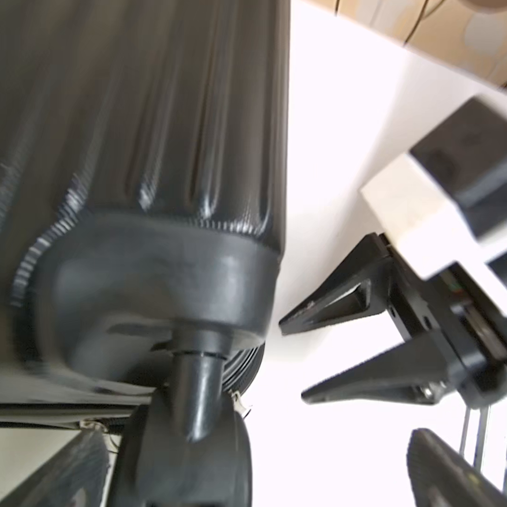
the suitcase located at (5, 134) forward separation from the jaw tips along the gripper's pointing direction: 4.7 centimetres
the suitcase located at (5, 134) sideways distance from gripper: Left by 8.2 centimetres
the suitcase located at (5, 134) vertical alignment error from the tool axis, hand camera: Up by 7.8 centimetres
